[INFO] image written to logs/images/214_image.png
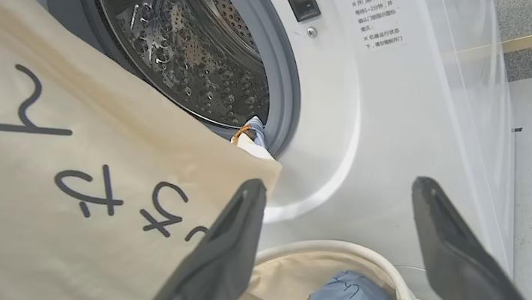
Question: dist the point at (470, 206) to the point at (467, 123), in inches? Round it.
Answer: They're about 3in apart.

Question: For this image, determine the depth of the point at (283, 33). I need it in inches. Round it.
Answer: It's 13in away.

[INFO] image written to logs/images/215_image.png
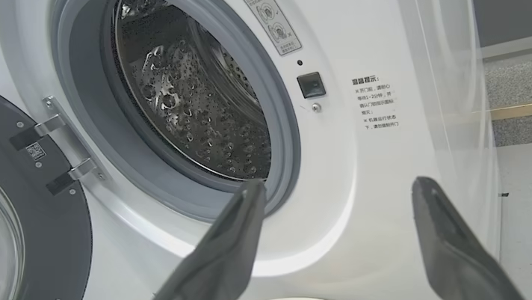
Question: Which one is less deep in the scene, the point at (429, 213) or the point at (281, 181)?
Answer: Going with the point at (429, 213).

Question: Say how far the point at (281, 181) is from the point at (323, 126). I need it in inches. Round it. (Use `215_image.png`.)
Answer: My estimate is 4in.

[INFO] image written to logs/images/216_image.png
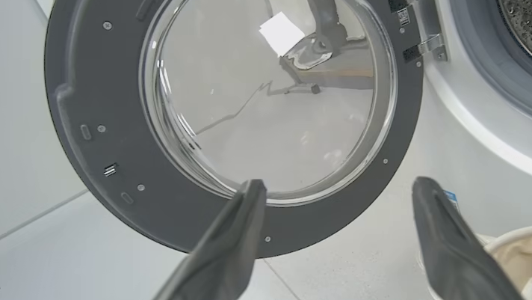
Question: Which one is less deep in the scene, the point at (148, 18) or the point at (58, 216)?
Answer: Should be the point at (148, 18).

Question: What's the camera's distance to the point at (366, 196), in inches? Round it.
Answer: I'd estimate 22in.

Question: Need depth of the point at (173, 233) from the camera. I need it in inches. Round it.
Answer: 19in, roughly.

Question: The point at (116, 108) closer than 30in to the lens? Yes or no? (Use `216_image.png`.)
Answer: yes

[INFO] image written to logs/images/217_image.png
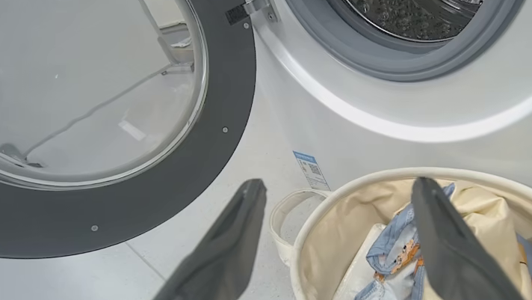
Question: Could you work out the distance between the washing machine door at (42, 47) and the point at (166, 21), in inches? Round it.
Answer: 5in

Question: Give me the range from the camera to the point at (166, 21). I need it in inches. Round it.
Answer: It's 19in away.

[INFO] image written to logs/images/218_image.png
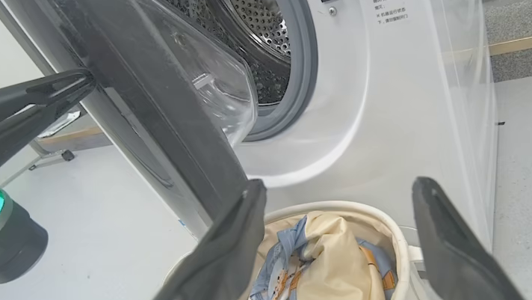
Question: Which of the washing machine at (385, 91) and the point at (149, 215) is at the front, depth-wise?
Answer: The nearer one is the washing machine at (385, 91).

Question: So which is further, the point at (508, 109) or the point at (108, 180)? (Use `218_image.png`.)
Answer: Farther: the point at (108, 180)

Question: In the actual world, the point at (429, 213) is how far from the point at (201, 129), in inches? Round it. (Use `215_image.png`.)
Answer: 23in or so.

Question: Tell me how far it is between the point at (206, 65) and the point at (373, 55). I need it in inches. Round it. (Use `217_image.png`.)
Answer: I'd say 9in.

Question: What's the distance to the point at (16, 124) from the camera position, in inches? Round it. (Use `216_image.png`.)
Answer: Roughly 77in from the viewpoint.

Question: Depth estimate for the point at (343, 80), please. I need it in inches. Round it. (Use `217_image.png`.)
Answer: The point at (343, 80) sits about 22in away.

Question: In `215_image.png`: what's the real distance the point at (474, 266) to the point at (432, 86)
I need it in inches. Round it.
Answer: 10in or so.

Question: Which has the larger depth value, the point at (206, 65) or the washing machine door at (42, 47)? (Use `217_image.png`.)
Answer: The farther one is the point at (206, 65).

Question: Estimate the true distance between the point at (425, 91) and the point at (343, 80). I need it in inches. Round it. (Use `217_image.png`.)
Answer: Roughly 5in.

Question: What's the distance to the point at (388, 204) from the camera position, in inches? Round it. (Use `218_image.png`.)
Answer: 20in.

